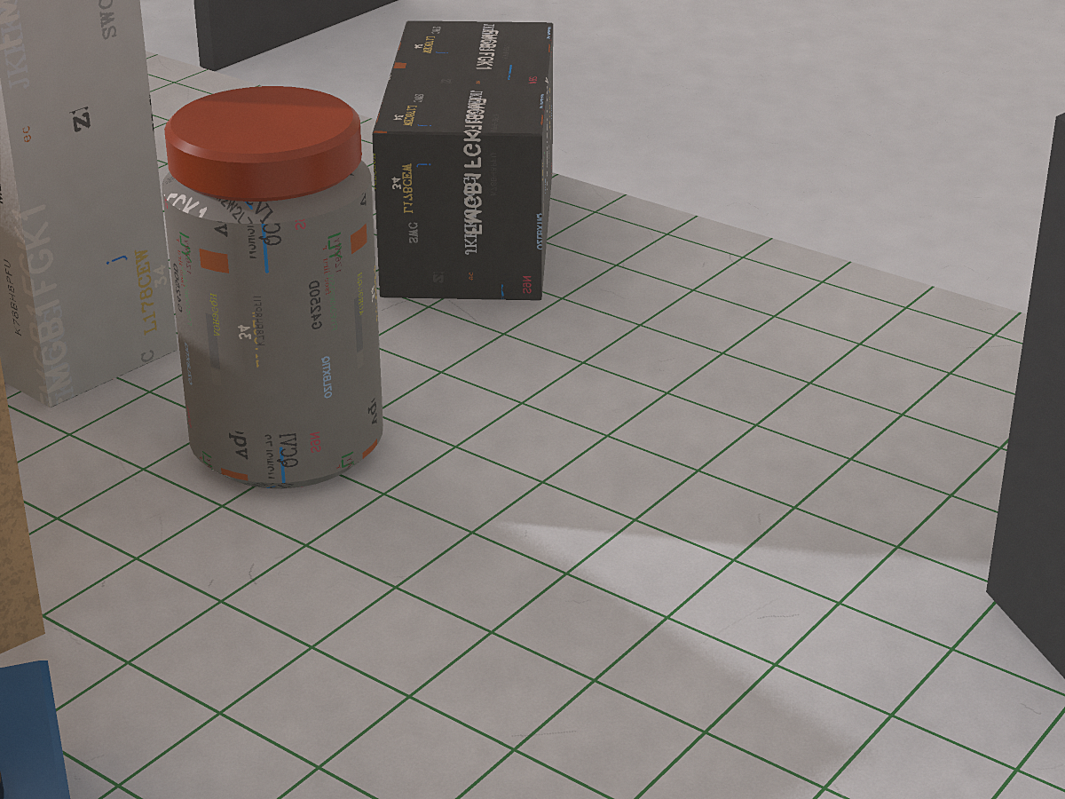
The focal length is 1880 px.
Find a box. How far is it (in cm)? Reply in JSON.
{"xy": [465, 162], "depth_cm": 68.4}
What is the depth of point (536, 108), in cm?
69.9
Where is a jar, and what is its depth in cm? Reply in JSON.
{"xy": [274, 284], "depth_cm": 55.6}
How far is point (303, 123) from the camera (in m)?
0.56
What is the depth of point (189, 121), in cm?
56.1
